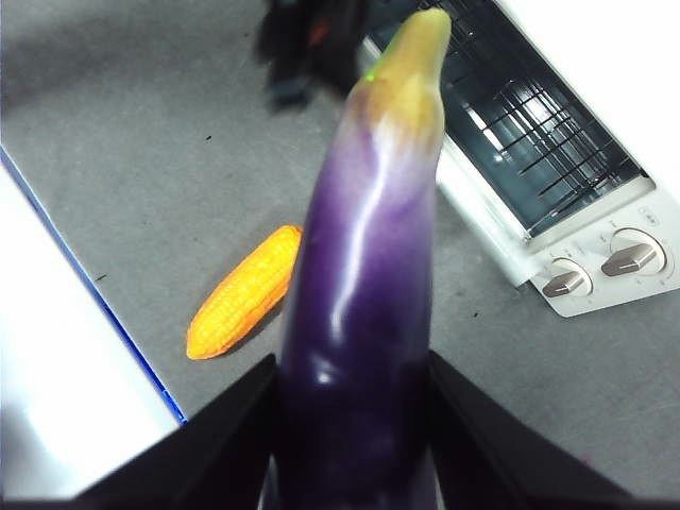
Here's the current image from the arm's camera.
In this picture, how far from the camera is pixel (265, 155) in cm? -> 46.2 cm
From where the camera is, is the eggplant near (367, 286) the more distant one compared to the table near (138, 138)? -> No
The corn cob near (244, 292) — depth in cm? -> 38.6 cm
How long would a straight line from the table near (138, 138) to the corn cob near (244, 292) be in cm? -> 18.7 cm
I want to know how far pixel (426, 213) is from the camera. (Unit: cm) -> 10.4 cm
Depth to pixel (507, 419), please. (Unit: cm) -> 8.6 cm
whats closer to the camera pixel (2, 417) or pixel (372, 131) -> Pixel (372, 131)
